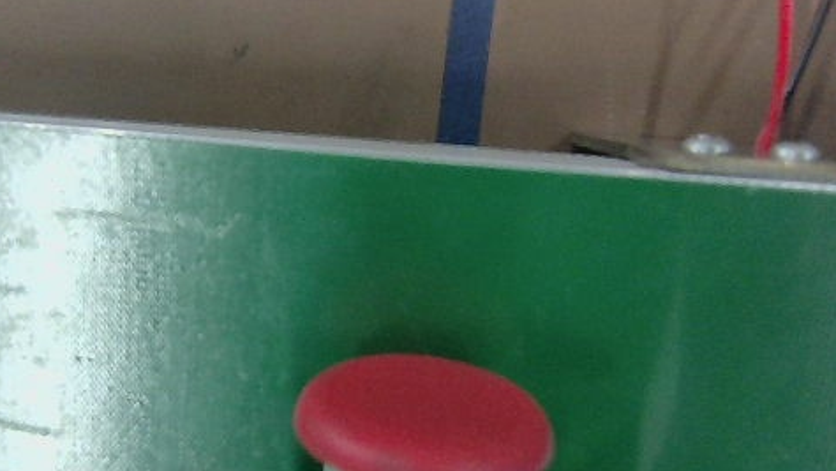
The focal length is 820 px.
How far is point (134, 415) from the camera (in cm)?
15.4
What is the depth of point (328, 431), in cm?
12.7
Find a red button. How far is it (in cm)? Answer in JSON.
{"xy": [427, 431], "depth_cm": 12.4}
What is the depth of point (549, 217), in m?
0.137
